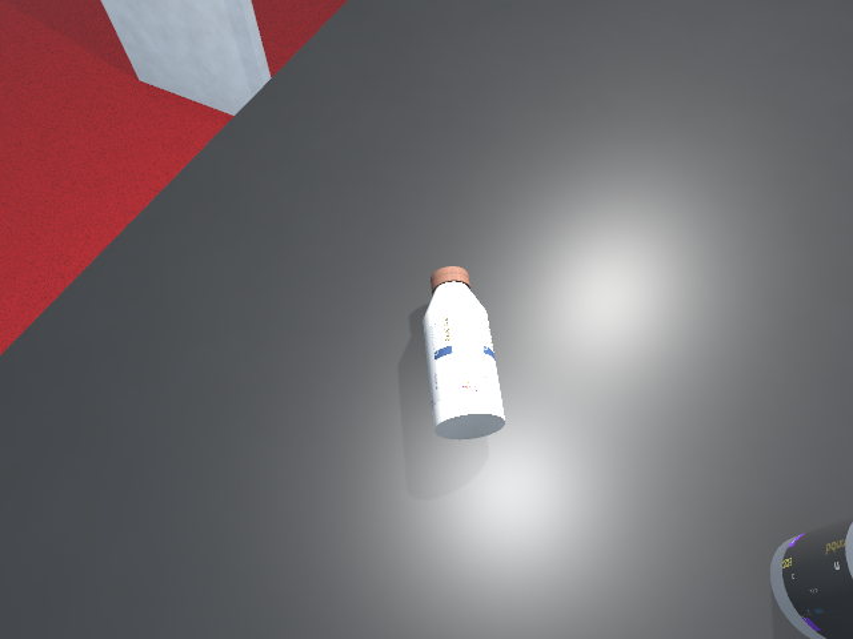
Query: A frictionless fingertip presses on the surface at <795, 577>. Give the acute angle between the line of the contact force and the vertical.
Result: 90°.
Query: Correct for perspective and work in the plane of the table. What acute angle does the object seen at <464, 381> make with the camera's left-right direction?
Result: 85°.
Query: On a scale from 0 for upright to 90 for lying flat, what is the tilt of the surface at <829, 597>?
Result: 0°.
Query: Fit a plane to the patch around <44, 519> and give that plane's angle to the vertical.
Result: 90°.
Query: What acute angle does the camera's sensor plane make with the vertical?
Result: 59°.
